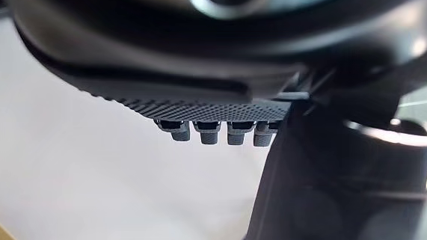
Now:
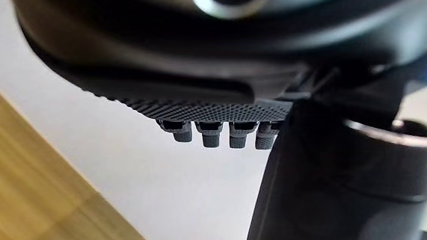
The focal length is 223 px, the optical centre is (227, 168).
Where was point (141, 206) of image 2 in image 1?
out of view
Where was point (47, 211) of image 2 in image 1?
out of view
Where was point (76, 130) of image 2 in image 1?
out of view
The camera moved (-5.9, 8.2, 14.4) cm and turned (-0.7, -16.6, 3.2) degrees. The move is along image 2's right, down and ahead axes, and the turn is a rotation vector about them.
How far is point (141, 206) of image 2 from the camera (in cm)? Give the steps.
In image 1: out of view, so can't triangulate
Depth by eye ≈ 20.9 cm
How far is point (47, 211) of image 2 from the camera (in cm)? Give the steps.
In image 1: out of view, so can't triangulate
Depth by eye ≈ 13.4 cm
